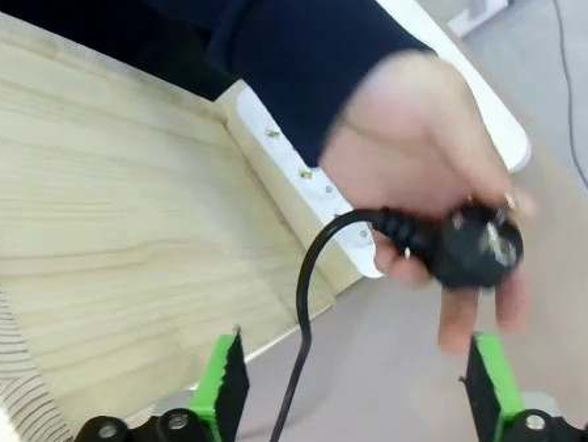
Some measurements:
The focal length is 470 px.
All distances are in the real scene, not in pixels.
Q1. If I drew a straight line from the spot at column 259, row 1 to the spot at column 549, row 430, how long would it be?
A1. Roughly 19.2 cm

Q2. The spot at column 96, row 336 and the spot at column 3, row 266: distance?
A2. Roughly 3.9 cm

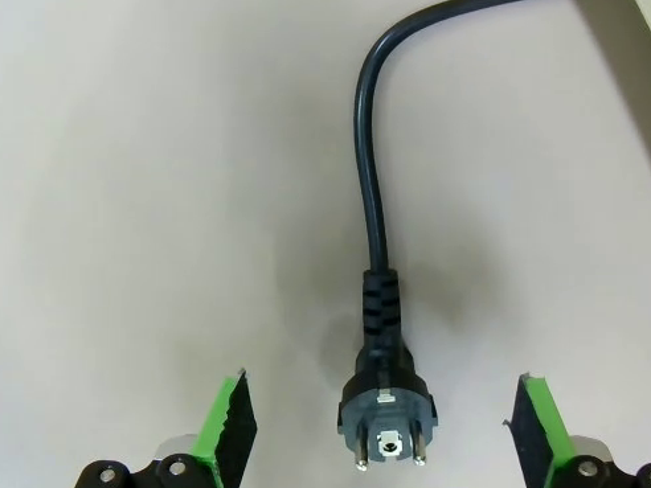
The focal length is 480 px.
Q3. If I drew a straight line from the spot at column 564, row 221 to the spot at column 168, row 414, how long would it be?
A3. Roughly 18.9 cm

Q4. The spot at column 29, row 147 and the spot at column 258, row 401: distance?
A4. Roughly 14.5 cm

